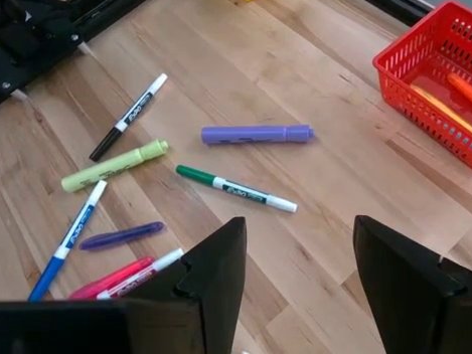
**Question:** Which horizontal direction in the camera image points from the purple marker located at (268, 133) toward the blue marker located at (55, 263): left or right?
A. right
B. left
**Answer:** B.

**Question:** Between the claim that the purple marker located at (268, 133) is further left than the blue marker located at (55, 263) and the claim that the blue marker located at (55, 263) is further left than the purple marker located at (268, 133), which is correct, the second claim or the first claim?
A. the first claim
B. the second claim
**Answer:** B.

